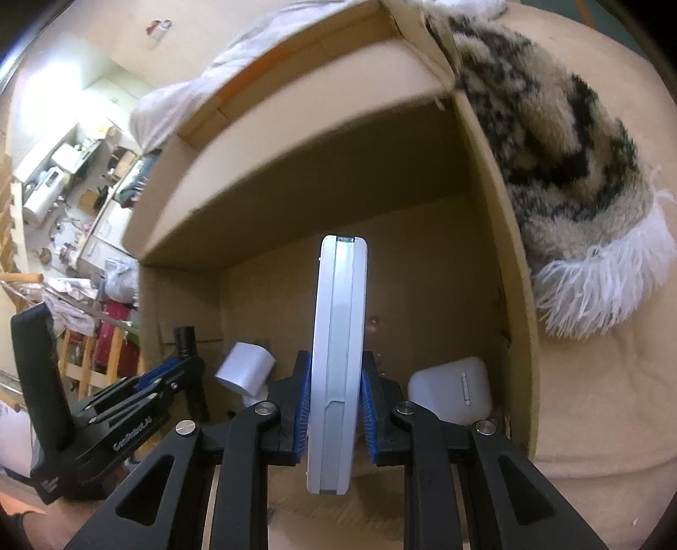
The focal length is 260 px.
| the white charger block at column 246, row 368 depth | 8.0in |
| estimated depth of the white earbud case at column 453, row 394 | 5.4in |
| true distance the white remote at column 341, row 339 to the white charger block at column 246, row 368 | 5.4in |
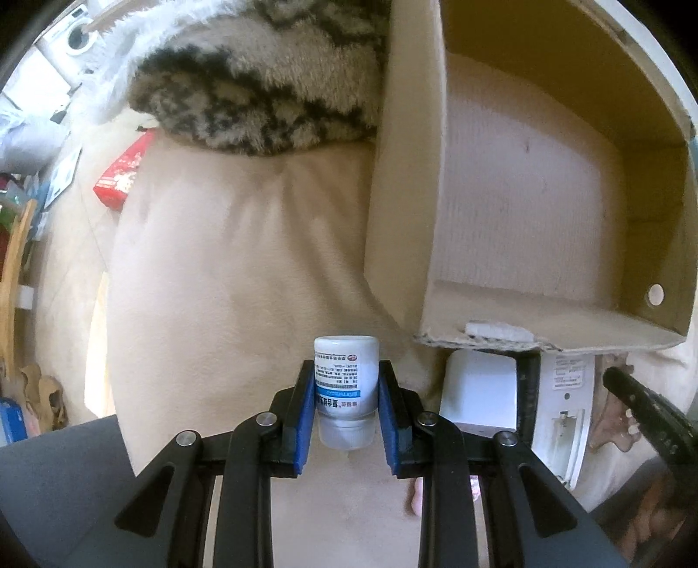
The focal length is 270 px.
| the open cardboard box at column 524, row 219 depth | 5.8in |
| estimated depth of the white block at column 478, row 398 | 4.6in |
| true distance the white block at column 478, row 398 to the small white medicine bottle at column 346, row 376 | 2.9in |
